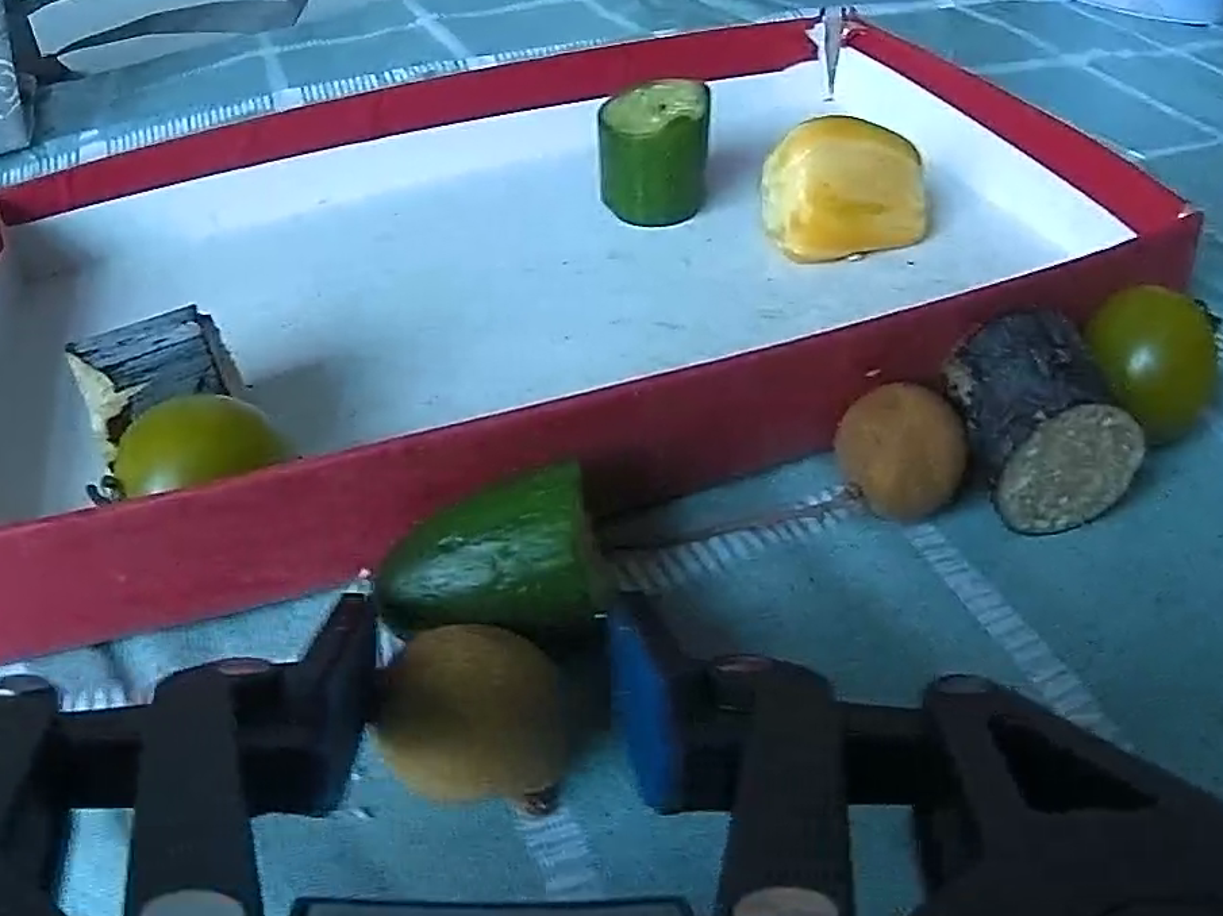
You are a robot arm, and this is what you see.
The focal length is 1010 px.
### Physically speaking, which is wider, the brown round fruit seen at column 896, row 443 or the cucumber stub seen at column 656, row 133?
(A) the cucumber stub (B) the brown round fruit
A

### Where the cucumber stub seen at column 656, row 133 currently is, that's where the brown round fruit seen at column 896, row 443 should go; what's the move in the camera's left/right, up/down and forward/back directions?
(A) 2.9 centimetres right, 8.1 centimetres down and 9.9 centimetres forward (B) 2.9 centimetres right, 8.1 centimetres up and 9.9 centimetres forward (C) 2.9 centimetres left, 8.1 centimetres up and 9.9 centimetres forward (D) 2.9 centimetres left, 8.1 centimetres down and 9.9 centimetres forward
C

### With respect to the tomato seen at column 1152, row 339, where is the cucumber stub in depth from the camera: closer or farther?
(A) farther (B) closer
A

### In the wrist camera image, does the tomato seen at column 1152, row 339 need to be moved right or left to be at the brown round fruit seen at column 896, row 443?
(A) left (B) right
A

### Say whether the cucumber stub appears up or down from the tomato seen at column 1152, row 339 in the image.
(A) up (B) down
A

